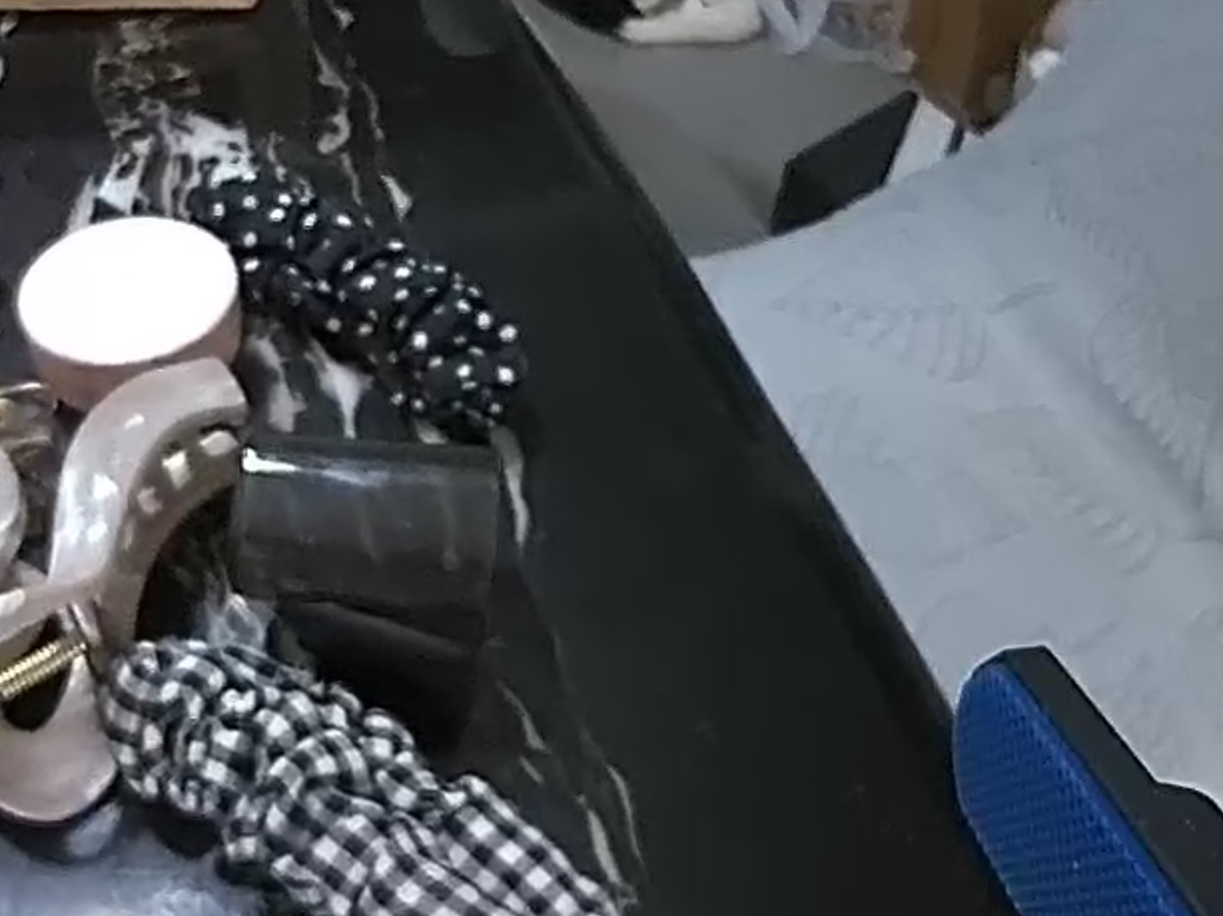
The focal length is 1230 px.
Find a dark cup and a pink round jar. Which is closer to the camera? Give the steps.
Dark cup: at (370, 517), depth ≈ 19.5 cm
Pink round jar: at (130, 294), depth ≈ 26.6 cm
Compare the depths: 19.5 < 26.6
Closer: dark cup
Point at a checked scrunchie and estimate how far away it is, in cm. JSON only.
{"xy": [380, 827], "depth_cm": 17.0}
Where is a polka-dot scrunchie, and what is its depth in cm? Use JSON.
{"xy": [360, 284], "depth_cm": 27.4}
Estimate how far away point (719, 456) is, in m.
0.266
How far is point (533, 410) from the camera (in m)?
0.275
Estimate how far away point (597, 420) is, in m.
0.274
